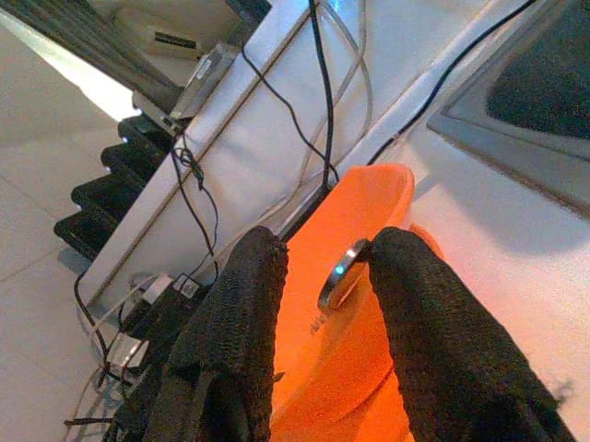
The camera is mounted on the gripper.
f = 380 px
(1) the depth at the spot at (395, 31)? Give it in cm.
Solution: 47
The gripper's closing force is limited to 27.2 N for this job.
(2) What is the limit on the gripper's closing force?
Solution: The closing force is limited to 27.2 N.
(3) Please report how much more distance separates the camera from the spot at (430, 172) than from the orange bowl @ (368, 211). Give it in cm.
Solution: 11
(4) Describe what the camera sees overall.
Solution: Two dark gripper fingers reach into the view from the bottom, with a small shiny metal object between their tips and an orange container behind them. The view is tilted, showing a white surface with several cables running along it. Dark stepped shapes and more wires are visible on the left.
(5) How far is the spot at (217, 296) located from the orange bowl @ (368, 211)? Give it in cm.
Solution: 17
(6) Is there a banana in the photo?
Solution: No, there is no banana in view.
